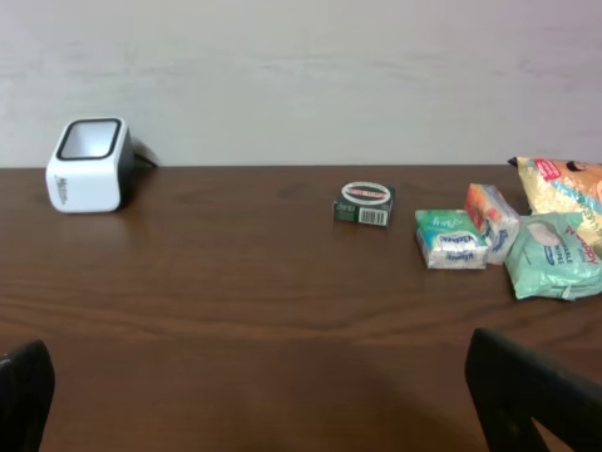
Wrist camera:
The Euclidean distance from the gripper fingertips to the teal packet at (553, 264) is 36 cm.
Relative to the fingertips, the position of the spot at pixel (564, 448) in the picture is lower.
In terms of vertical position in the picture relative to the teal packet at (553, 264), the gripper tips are further down.
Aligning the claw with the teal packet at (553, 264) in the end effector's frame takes 26 cm right and 10 cm down.
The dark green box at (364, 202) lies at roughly 46 cm from the camera.
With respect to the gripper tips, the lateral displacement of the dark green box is 12 cm right.
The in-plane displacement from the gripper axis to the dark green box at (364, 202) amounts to 12 cm right and 10 cm down.
